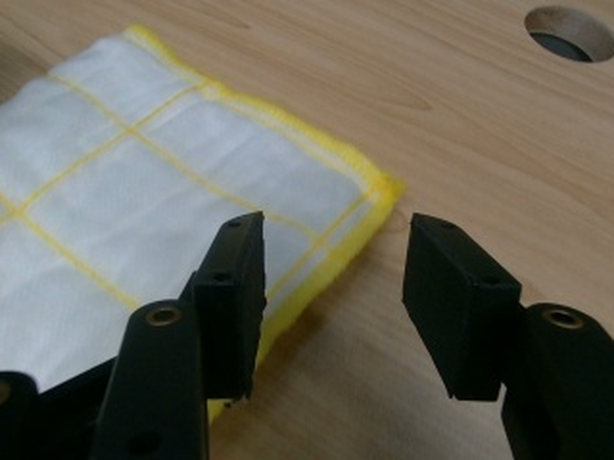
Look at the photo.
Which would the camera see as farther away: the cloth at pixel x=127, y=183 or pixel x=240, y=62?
Pixel x=240, y=62 lies farther out.

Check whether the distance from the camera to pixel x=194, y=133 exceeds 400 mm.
no

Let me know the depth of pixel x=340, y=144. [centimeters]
It's about 16.3 cm away.

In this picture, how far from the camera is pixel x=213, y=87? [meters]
That's 0.173 m.

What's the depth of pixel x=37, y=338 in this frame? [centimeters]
It's 11.8 cm away.

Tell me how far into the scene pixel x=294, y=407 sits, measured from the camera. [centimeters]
Its depth is about 12.0 cm.

